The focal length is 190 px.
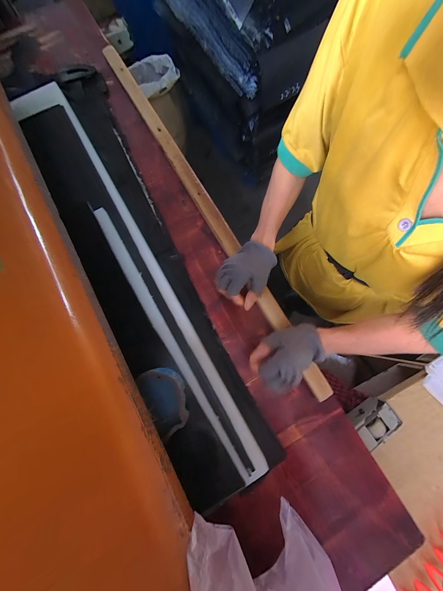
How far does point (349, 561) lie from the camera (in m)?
0.32

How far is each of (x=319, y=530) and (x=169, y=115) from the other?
1875mm

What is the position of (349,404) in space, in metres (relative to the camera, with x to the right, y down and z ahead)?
(0.373, 0.317, 0.565)

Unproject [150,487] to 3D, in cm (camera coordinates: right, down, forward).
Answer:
(-8.2, 22.2, 22.6)

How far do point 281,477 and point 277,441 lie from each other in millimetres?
59

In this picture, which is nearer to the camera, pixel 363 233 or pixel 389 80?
pixel 389 80

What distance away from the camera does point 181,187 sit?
46.8 cm

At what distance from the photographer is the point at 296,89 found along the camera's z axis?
34.94 inches

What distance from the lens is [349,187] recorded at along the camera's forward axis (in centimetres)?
23.7

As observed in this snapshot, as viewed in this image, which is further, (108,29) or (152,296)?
(108,29)

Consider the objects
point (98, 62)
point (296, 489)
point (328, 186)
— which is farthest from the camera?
point (98, 62)

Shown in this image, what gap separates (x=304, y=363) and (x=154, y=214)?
43.1 centimetres

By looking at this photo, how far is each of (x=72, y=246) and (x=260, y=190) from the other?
1395 mm

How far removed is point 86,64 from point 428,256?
89.2cm

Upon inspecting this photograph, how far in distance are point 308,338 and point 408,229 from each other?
183 millimetres

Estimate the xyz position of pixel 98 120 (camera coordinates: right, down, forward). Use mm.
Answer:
(-317, -450, 501)

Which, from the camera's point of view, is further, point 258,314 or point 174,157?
point 174,157

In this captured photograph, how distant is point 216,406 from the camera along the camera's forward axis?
0.33 meters

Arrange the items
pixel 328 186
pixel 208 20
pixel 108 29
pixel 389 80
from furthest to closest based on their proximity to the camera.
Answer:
pixel 208 20
pixel 108 29
pixel 328 186
pixel 389 80

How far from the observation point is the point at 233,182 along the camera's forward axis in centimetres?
126.7

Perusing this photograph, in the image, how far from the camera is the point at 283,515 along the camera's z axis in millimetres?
244

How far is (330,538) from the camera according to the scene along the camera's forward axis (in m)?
0.33

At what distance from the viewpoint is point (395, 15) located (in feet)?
0.48
